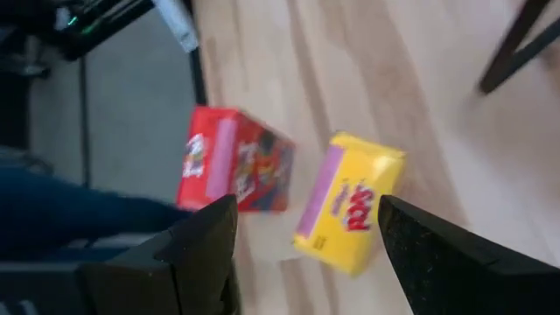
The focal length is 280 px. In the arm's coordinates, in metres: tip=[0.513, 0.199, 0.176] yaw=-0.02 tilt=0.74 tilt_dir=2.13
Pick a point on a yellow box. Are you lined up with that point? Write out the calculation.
Yellow box: at (351, 206)
Spot straight below the gripper: (333, 211)
Offset right in the picture ≈ 0.009 m
Offset up in the picture ≈ 0.002 m
Picture right, in the arm's axes = (cos(yaw), sin(yaw)) = (cos(-0.02), sin(-0.02)) = (1.000, -0.020)
Picture up, in the arm's axes = (-sin(yaw), cos(yaw)) = (0.020, 1.000)
Move = offset right · picture right + offset up · picture up = 0.009 · (1.000, -0.020) + 0.002 · (0.020, 1.000) = (0.009, 0.002) m
Goal = tip + move = (0.513, 0.199) + (0.009, 0.002) = (0.522, 0.201) m
Length of the move = √(0.009² + 0.002²) = 0.009 m
Lined up (within 0.02 m)? 0.009 < 0.02, so yes
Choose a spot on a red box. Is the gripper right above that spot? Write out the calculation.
Red box: at (233, 171)
Spot straight below the gripper: (333, 211)
Offset right in the picture ≈ -0.080 m
Offset up in the picture ≈ 0.031 m
Picture right, in the arm's axes = (cos(yaw), sin(yaw)) = (cos(-0.02), sin(-0.02)) = (1.000, -0.020)
Picture up, in the arm's axes = (-sin(yaw), cos(yaw)) = (0.020, 1.000)
Move = offset right · picture right + offset up · picture up = -0.080 · (1.000, -0.020) + 0.031 · (0.020, 1.000) = (-0.079, 0.033) m
Goal = tip + move = (0.513, 0.199) + (-0.079, 0.033) = (0.434, 0.232) m
Length of the move = √((-0.079)² + 0.033²) = 0.086 m
Lined up (within 0.02 m)? 0.086 ≥ 0.02, so no
